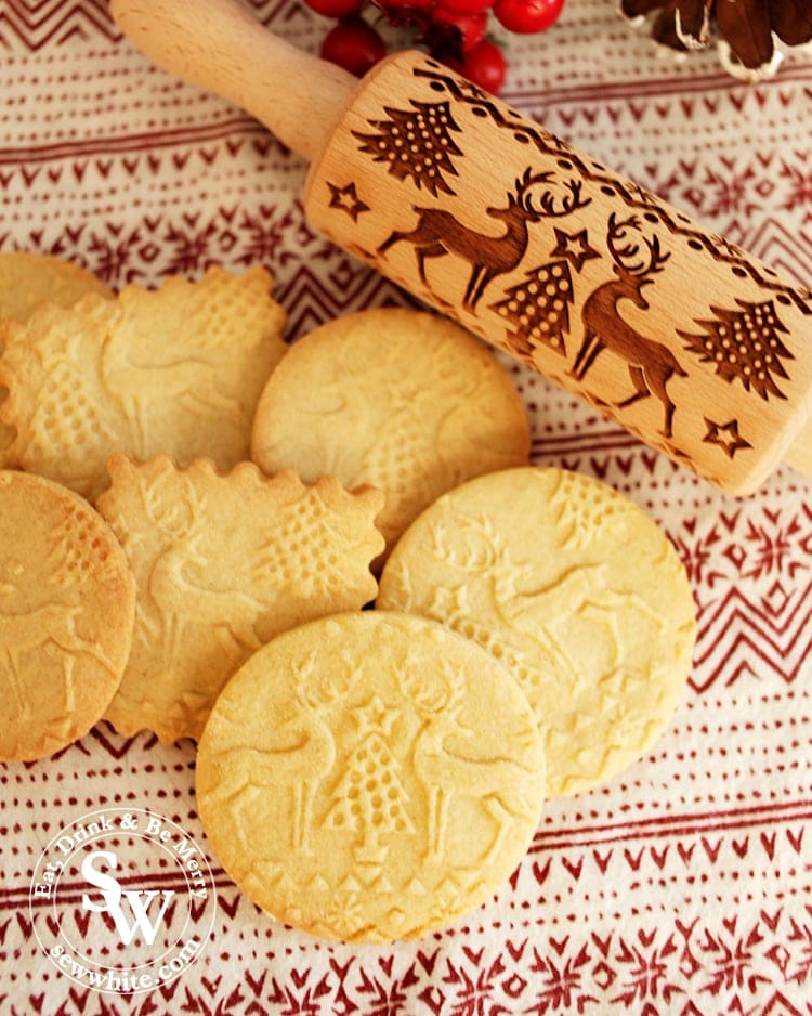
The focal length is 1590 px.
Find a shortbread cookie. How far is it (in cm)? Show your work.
Location: (369, 777)
Endpoints: (197, 793), (541, 760)
Size in the image = √((541 - 197)² + (793 - 760)²) = 346 px
True size ≈ 6.9 cm
Depth = focal length · true size / size in the image = 1590 · 6.9 / 346 = 31.7 cm
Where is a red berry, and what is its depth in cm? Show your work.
Location: (353, 46)
Endpoints: (325, 38), (385, 54)
Size in the image = √((385 - 325)² + (54 - 38)²) = 62 px
True size ≈ 1.4 cm
Depth = focal length · true size / size in the image = 1590 · 1.4 / 62 = 35.9 cm
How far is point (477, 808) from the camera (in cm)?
31.7
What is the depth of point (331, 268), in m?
0.36
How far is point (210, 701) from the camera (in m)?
0.33
